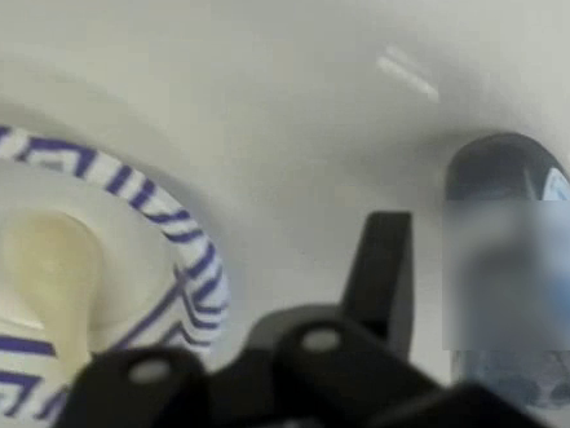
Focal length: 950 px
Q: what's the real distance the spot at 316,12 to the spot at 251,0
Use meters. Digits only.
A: 0.023
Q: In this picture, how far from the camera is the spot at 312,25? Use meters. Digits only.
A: 0.345
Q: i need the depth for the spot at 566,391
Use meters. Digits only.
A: 0.265
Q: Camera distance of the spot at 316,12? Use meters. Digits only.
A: 0.341
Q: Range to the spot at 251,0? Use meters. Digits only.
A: 0.342
